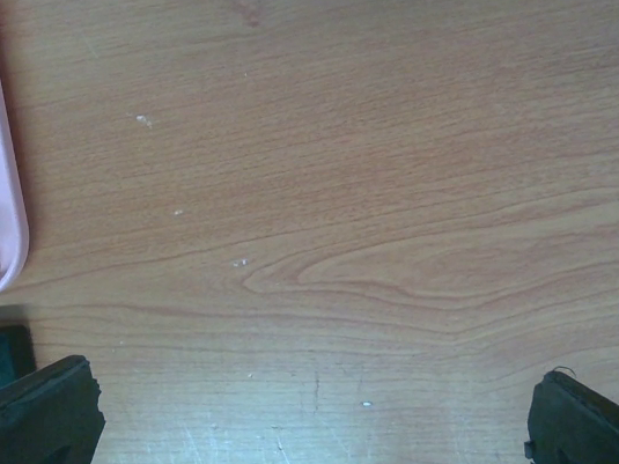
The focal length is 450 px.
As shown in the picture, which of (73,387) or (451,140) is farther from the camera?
(451,140)

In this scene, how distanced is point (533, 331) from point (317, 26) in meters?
0.17

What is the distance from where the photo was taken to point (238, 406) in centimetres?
22.3

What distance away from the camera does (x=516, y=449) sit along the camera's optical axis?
0.21 m

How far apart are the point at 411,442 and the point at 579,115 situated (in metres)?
0.17

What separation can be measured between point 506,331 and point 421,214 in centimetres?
6.5

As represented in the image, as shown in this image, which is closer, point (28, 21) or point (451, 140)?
point (451, 140)

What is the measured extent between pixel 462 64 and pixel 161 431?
227mm

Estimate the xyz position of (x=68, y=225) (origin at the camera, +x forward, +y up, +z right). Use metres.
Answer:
(0.226, 0.003, -0.120)

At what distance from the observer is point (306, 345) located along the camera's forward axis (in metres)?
0.22

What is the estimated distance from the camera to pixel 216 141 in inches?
8.30

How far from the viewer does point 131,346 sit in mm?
228

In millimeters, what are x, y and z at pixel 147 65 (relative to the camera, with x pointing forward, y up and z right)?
(211, 78, -76)

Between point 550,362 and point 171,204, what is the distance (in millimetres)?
189

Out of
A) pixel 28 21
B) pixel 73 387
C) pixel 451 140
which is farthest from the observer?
pixel 28 21

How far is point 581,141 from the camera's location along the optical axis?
0.621 feet

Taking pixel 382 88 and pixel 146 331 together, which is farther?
pixel 146 331

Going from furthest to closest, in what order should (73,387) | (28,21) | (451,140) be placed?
1. (28,21)
2. (451,140)
3. (73,387)

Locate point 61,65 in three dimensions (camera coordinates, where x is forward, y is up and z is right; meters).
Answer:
(0.217, 0.080, -0.119)

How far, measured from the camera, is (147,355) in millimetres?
227

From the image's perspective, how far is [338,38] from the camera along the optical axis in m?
0.20

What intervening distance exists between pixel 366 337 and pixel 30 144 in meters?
0.19

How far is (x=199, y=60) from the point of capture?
20.8 centimetres
